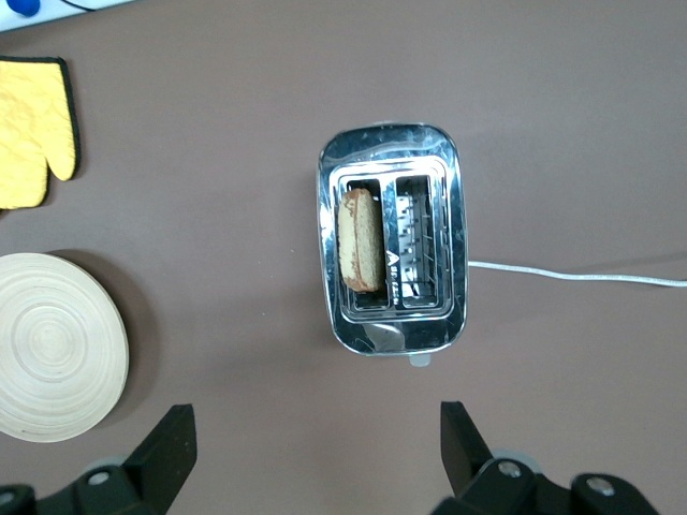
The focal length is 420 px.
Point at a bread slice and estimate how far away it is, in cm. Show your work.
Pixel: (361, 236)
Edges: (359, 189), (363, 290)
Apparent size = sqrt((363 - 359)^2 + (290 - 189)^2) = 101 px
True size: about 10.2 cm
Depth = focal length * true size / apparent size = 420 * 10.2 / 101 = 42.4 cm
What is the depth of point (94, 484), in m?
0.101
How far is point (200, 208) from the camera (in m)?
0.638
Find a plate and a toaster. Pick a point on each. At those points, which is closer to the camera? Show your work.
Plate: pixel (62, 335), depth: about 65.5 cm
Toaster: pixel (404, 163), depth: about 42.8 cm
Depths: 42.8 < 65.5
Closer to the camera: toaster
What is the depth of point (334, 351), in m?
0.641
